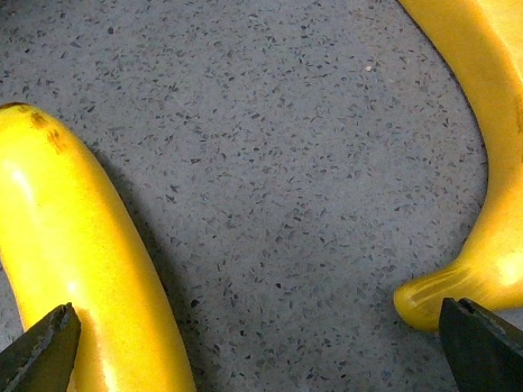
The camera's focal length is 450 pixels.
Is it a move to the right to line the TCP up with the small banana at (70, 246)? Return a boolean.
Answer:
False
how much distance between gripper fingers and the larger banana at (486, 8)
In millimetres, please. Digits only.
Answer:
148
Need depth of the small banana at (70, 246) from the camera. In millimetres, please. Digits only.
Answer:
113
